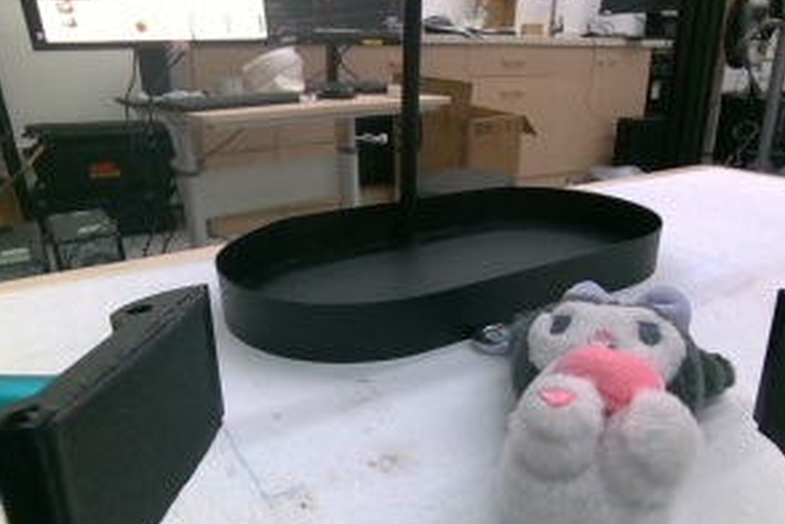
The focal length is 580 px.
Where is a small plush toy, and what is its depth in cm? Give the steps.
Location: (604, 434)
Edges: (511, 423), (676, 485)
Size in pixels = √((676 − 511)² + (485 − 423)²) = 176 px
Real size ≈ 4.1 cm
Depth = focal length × real size ÷ size in pixels = 580 × 4.1 ÷ 176 = 13.5 cm
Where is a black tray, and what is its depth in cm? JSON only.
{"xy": [364, 284], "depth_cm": 34.8}
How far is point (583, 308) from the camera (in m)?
0.199
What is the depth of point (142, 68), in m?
1.591
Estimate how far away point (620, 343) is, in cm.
18.2
